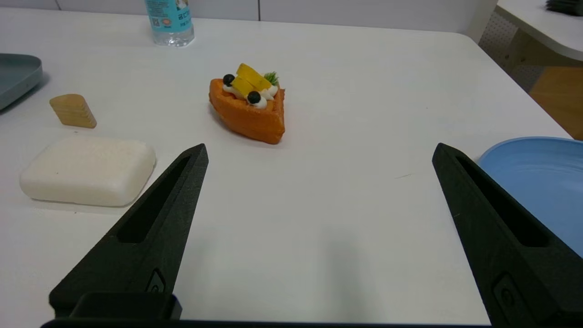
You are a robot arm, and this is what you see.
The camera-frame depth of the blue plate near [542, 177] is 28 cm.
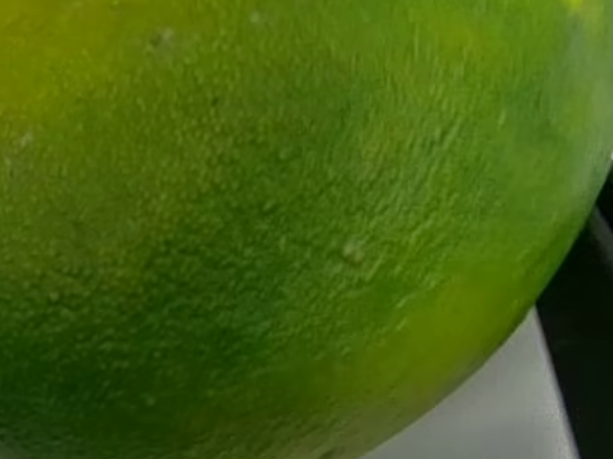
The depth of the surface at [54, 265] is 8 cm.
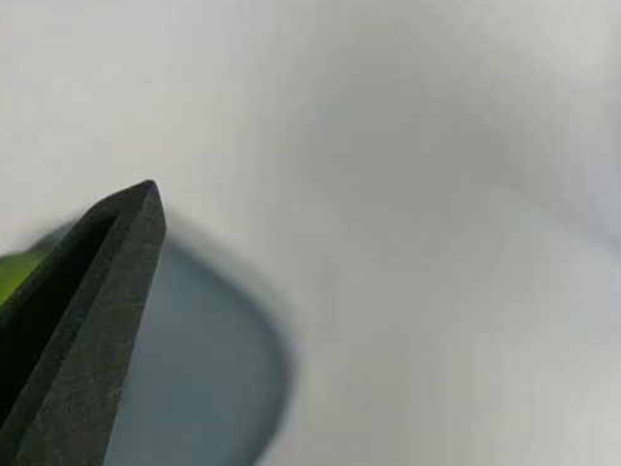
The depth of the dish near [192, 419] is 35 cm.
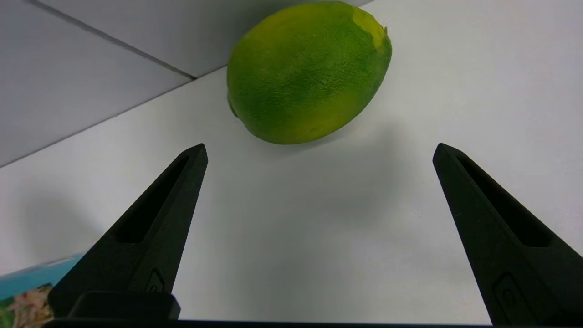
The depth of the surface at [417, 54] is 18 cm.
